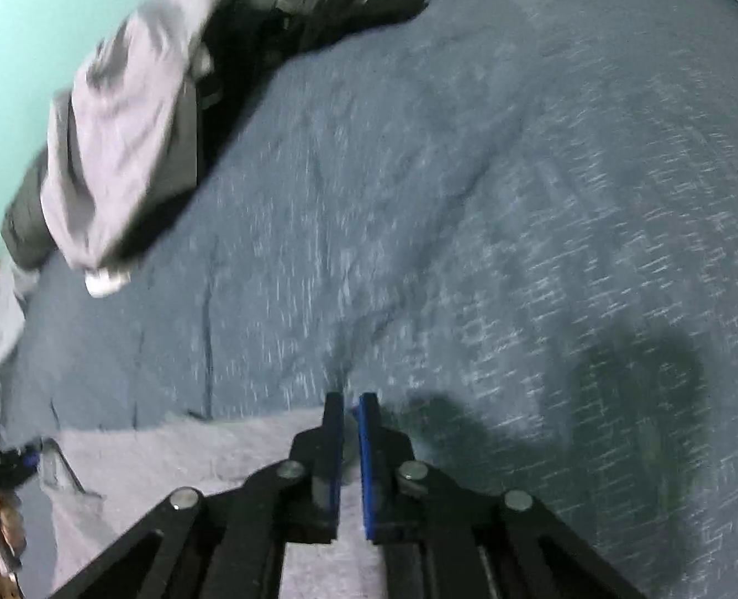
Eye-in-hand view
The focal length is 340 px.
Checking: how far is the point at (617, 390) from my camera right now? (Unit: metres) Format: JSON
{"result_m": 0.111}
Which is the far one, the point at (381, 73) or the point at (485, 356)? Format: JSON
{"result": "point at (381, 73)"}
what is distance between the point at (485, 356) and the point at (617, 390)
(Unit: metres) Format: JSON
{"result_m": 0.064}
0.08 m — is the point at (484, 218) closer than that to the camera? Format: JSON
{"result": false}
